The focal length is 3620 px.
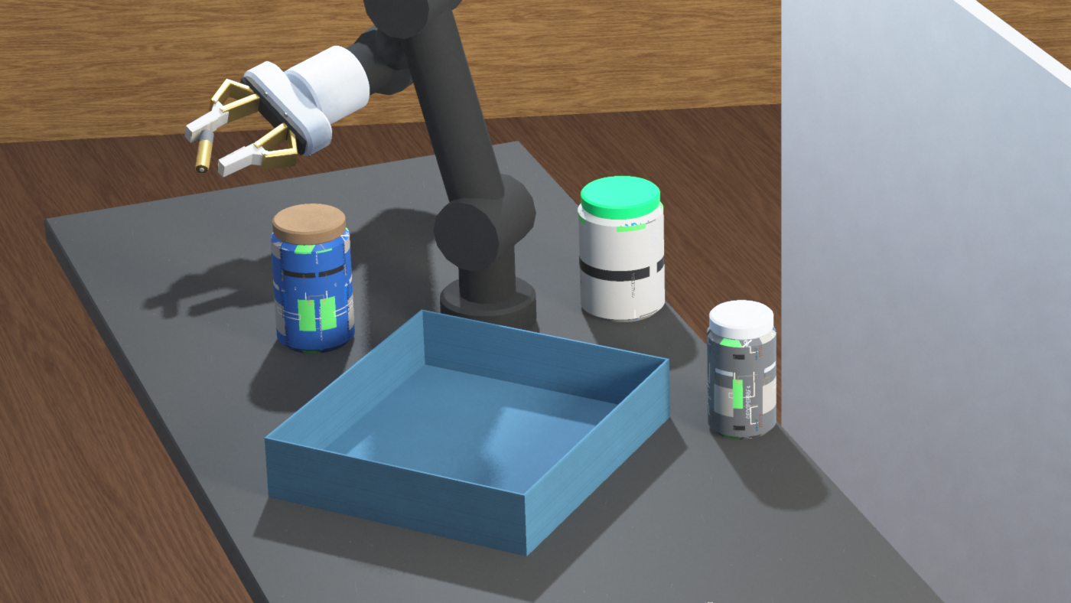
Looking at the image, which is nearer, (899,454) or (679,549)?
(679,549)

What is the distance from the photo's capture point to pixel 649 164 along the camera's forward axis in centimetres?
627.0

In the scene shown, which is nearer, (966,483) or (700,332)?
(966,483)

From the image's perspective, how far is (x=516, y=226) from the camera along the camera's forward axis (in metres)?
3.668

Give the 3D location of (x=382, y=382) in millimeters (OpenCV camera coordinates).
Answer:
(-151, 80, 3568)

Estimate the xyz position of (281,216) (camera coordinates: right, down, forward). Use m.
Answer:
(-0.257, -0.085, 3.657)

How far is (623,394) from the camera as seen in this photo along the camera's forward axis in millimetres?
3544

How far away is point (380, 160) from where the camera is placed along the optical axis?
20.743 ft

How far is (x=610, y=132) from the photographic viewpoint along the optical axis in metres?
6.404

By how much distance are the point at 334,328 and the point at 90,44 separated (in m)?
2.807

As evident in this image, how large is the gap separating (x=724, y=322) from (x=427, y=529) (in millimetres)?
353

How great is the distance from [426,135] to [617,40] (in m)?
0.379

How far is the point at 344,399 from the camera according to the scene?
137.95 inches

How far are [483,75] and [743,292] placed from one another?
869 millimetres

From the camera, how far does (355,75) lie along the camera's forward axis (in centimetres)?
387.8

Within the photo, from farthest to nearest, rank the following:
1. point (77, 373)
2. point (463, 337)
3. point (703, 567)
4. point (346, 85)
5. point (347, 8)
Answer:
point (347, 8), point (77, 373), point (346, 85), point (463, 337), point (703, 567)

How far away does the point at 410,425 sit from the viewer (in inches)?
138.79

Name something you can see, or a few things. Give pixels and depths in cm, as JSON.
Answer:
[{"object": "battery", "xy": [204, 151], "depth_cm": 380.8}]
